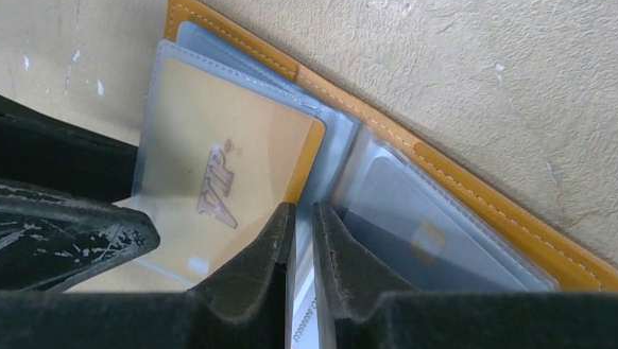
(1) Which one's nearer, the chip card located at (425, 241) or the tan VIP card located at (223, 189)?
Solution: the chip card
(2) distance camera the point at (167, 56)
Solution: 15.0 centimeters
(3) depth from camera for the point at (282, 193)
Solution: 15.0 centimeters
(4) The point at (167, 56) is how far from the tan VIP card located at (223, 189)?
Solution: 4.7 centimeters
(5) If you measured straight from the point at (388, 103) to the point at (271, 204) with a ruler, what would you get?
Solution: 5.2 centimeters
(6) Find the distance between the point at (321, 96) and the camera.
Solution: 13.9 centimeters
